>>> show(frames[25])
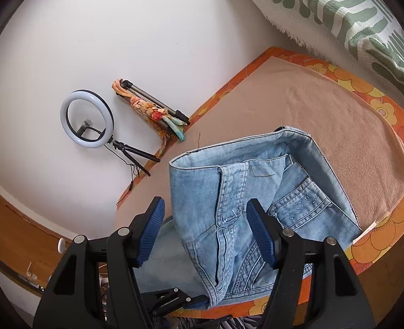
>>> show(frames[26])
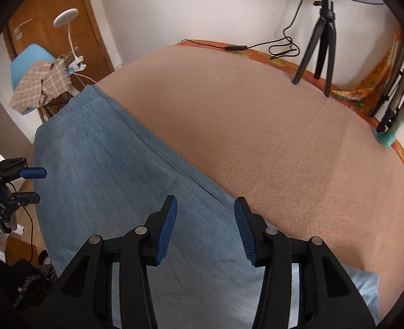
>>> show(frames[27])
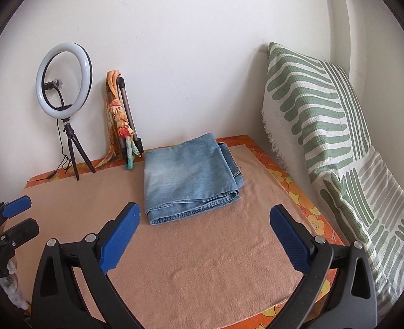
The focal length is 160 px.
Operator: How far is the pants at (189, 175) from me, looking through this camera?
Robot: The pants at (189, 175) sit about 16.8 in away.
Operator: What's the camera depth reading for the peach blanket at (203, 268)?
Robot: Maybe 10.2 in.
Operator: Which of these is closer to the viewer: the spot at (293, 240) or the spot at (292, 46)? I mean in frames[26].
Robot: Looks like the spot at (293, 240).
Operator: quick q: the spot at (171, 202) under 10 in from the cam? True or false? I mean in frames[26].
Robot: True.
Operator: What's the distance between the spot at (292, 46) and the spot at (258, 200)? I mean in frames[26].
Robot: Looks like 13.6 in.
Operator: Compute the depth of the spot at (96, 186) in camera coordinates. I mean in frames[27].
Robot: It's about 17.5 in away.
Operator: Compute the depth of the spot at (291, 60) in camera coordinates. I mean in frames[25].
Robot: It's roughly 13.5 in from the lens.
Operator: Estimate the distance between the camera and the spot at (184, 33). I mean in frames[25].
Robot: It's 16.0 in away.
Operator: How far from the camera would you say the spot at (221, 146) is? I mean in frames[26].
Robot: About 7.3 in.
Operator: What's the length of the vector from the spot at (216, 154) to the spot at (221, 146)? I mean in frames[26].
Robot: It comes to 0.4 in.
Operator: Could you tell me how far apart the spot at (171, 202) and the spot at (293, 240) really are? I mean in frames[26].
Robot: roughly 3.1 in
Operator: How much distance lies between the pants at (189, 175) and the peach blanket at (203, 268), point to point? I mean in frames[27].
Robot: Estimated: 9.5 in.
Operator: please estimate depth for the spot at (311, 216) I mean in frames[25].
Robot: Around 6.4 in.
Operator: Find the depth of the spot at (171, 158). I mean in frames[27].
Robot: 19.3 in or so.
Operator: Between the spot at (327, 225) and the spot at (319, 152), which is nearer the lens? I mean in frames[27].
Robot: I'd say the spot at (327, 225).
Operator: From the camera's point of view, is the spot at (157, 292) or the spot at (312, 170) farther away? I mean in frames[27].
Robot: The spot at (312, 170).
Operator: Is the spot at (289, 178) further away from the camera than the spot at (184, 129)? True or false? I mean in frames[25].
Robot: False.
